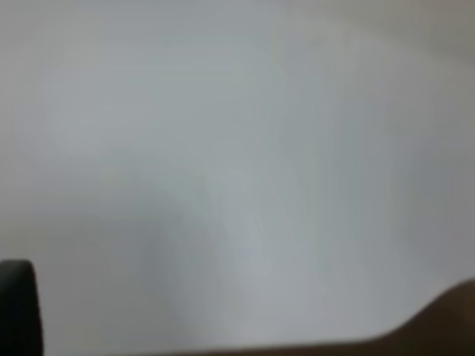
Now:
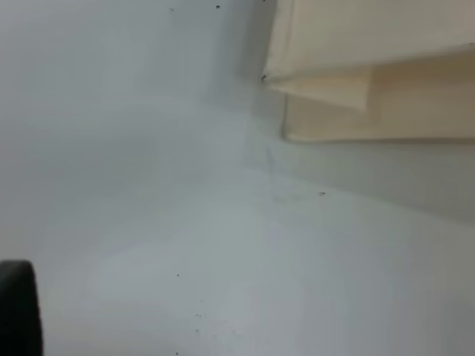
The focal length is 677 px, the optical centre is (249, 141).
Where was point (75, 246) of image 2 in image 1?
[61, 80]
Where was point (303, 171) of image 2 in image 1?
[326, 5]
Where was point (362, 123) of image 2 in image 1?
out of view
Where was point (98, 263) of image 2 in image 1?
[86, 102]
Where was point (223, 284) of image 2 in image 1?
[226, 135]
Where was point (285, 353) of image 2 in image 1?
[289, 213]
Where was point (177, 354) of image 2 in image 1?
[173, 207]
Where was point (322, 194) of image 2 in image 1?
[345, 34]
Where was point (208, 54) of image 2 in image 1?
out of view
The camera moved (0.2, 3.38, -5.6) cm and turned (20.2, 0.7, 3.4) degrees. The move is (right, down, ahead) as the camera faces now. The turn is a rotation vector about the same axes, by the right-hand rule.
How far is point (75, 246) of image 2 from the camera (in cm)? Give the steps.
Match in image 1: (61, 80)
Lens distortion: small
Corrected for the turn = (61, 80) rotated by (-20.2, -0.7, -3.4) degrees = (49, 335)
Disparity in y = 335 − 246 = 89 px
Pixels from centre = 335 − 141 = 194 px
Depth = (focal length × move down − pixels from centre × move ahead) / disparity = (677 × 3.38 − 194 × (-5.6)) / 89 = (2288.26 − (-1086.4)) / 89 = 3374.66 / 89 = 37.9 cm
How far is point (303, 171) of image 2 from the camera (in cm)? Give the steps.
Match in image 1: (326, 5)
Lens distortion: small
Corrected for the turn = (326, 5) rotated by (-20.2, -0.7, -3.4) degrees = (316, 242)
Disparity in y = 242 − 171 = 71 px
Pixels from centre = 242 − 141 = 101 px
Depth = (focal length × move down − pixels from centre × move ahead) / disparity = (677 × 3.38 − 101 × (-5.6)) / 71 = (2288.26 − (-565.6)) / 71 = 2853.86 / 71 = 40.2 cm
